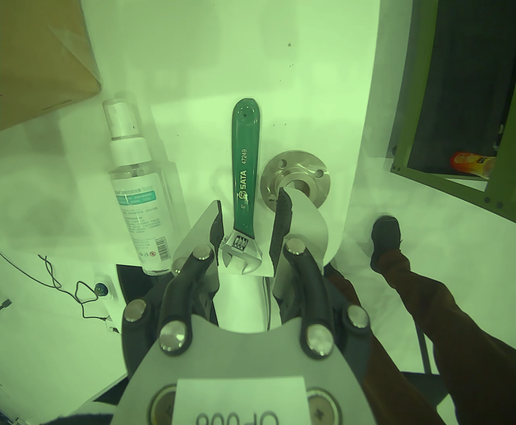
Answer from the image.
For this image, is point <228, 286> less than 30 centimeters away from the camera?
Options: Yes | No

No

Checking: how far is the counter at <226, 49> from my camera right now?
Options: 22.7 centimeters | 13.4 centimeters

13.4 centimeters

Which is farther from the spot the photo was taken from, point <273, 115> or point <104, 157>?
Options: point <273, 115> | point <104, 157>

point <104, 157>

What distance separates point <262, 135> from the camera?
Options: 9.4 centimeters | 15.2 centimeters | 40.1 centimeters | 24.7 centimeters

15.2 centimeters

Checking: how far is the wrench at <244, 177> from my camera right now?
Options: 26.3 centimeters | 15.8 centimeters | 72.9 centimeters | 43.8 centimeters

15.8 centimeters

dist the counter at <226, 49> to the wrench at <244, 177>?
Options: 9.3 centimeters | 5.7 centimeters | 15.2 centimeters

9.3 centimeters

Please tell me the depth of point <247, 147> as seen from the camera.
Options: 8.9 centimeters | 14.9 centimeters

14.9 centimeters

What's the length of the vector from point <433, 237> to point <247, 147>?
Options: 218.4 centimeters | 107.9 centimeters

107.9 centimeters

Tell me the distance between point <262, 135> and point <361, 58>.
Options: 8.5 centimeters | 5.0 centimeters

8.5 centimeters

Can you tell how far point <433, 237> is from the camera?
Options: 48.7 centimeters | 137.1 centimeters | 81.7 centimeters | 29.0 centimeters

81.7 centimeters

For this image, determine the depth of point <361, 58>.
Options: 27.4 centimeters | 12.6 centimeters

12.6 centimeters

